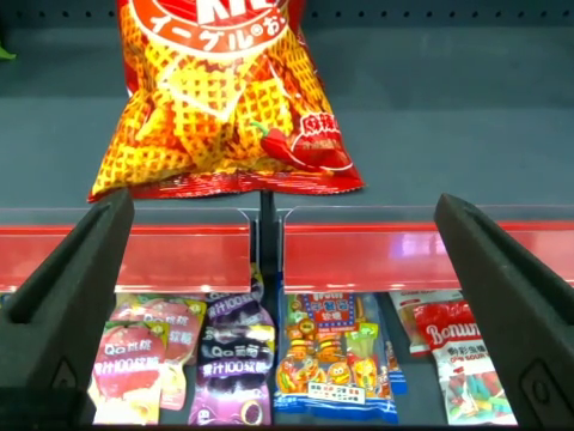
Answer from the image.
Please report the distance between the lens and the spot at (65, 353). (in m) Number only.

0.075

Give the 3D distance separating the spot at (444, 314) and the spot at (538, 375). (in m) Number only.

0.600

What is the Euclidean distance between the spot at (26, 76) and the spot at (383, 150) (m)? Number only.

0.319

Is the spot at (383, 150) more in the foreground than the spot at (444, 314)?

Yes.

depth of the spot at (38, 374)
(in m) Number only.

0.065

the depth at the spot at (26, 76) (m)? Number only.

0.337

